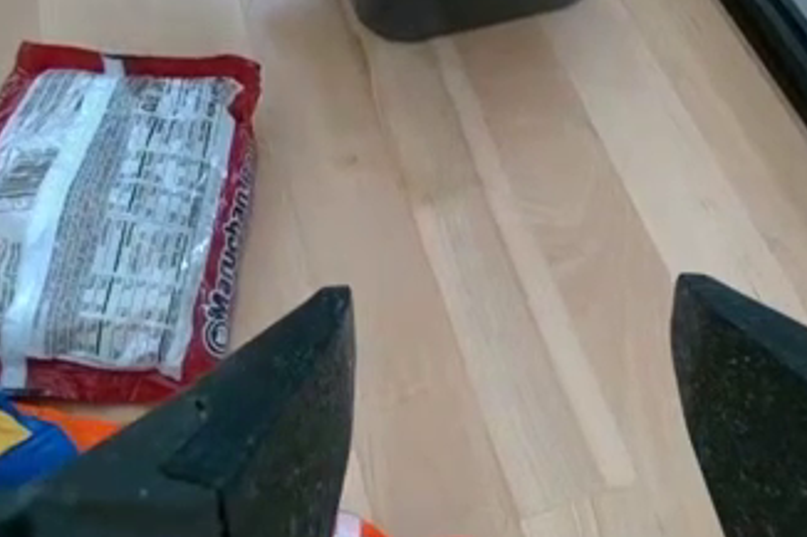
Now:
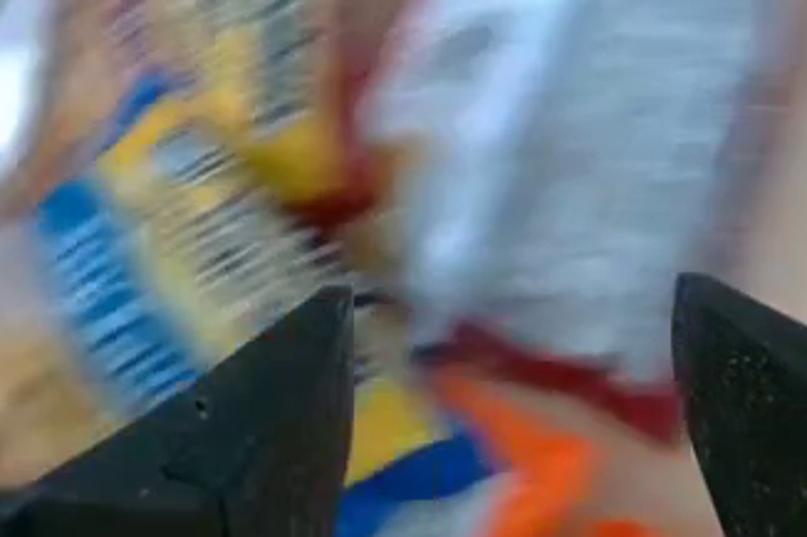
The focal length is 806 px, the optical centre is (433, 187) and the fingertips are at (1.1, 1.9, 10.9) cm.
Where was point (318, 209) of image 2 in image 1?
out of view
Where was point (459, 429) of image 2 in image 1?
[41, 427]
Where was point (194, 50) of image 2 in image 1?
out of view
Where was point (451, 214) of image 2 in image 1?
[15, 288]
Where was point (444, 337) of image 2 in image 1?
[23, 371]
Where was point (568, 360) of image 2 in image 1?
[121, 365]
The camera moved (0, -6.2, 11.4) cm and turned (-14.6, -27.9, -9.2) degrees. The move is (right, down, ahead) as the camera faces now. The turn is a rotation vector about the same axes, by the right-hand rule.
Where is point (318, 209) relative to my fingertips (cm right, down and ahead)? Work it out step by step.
In image 1: out of view, so can't triangulate
Depth ~ 21.2 cm
Right of the camera = (x - centre x) * depth / focal length = (318 - 433) * 21.2 / 806 = -3.0 cm
Down from the camera = (y - centre y) * depth / focal length = (209 - 187) * 21.2 / 806 = 0.6 cm
From the fingertips = (right, down, depth) - fingertips = (-3.0, 0.6, 21.2) - (1.1, 1.9, 10.9) = (-4.1, -1.3, 10.3) cm
Is that point where the fingertips would close? no
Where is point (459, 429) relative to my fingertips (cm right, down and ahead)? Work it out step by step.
In image 1: (41, 427)
Lens distortion: small
Corrected for the turn = (41, 427) rotated by (14.6, 27.9, 9.2) degrees = (453, 172)
Parallax in y = 172 - 429 = -257 px
Pixels from centre = 172 - 187 = -15 px
Depth = (focal length * move down - pixels from centre * move ahead) / parallax = (806 * (-6.2) - (-15) * 11.4) / (-257) = (-4997.2 - (-171)) / (-257) = -4826.2 / (-257) = 18.8 cm
Right of the camera = (x - centre x) * depth / focal length = (459 - 433) * 18.8 / 806 = 0.6 cm
Down from the camera = (y - centre y) * depth / focal length = (429 - 187) * 18.8 / 806 = 5.6 cm
From the fingertips = (right, down, depth) - fingertips = (0.6, 5.6, 18.8) - (1.1, 1.9, 10.9) = (-0.5, 3.7, 7.9) cm
Is that point where the fingertips would close? no
